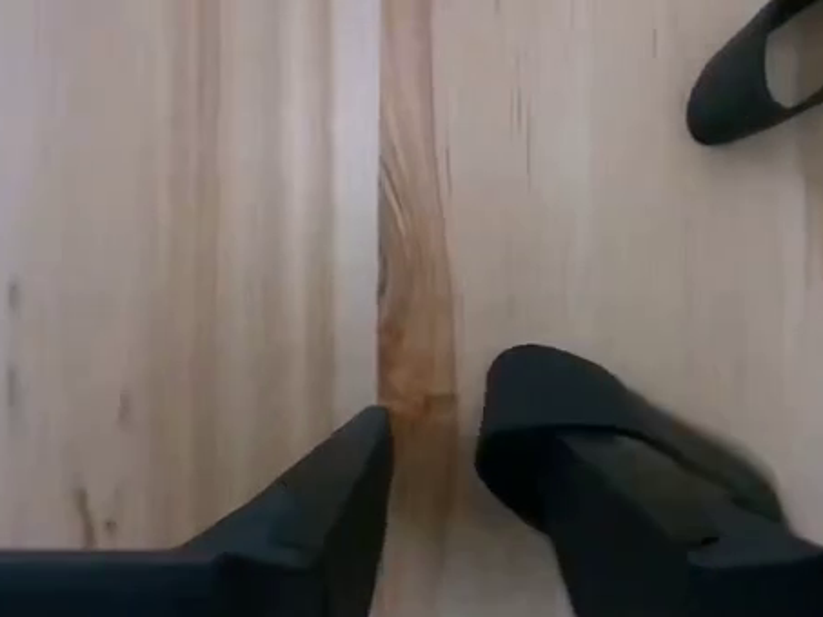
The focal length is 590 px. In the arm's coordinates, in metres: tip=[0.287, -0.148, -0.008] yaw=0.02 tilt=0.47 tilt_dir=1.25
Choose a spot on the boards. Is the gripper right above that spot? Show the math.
Boards: at (429, 452)
Where the gripper would land: (468, 434)
Error right in the image ≈ -0.007 m
Error up in the image ≈ -0.004 m
Image right, in the arm's axes = (cos(yaw), sin(yaw)) = (cos(0.02), sin(0.02)) = (1.000, 0.020)
Image up, in the arm's axes = (-sin(yaw), cos(yaw)) = (-0.020, 1.000)
Move = error right · image right + error up · image up = -0.007 · (1.000, 0.020) + (-0.004) · (-0.020, 1.000) = (-0.007, -0.004) m
New position = tip + move = (0.287, -0.148) + (-0.007, -0.004) = (0.280, -0.152) m
Length of the move = √((-0.007)² + (-0.004)²) = 0.008 m
Lined up (within 0.02 m)? 0.008 < 0.02, so yes
